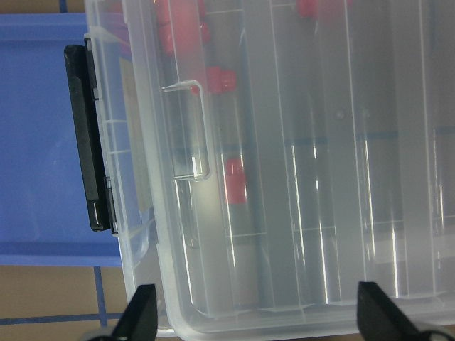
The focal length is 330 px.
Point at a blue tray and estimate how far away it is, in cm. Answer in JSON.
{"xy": [45, 226], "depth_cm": 47.9}
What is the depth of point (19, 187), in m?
0.472
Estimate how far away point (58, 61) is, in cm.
45.1
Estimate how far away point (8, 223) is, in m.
0.479
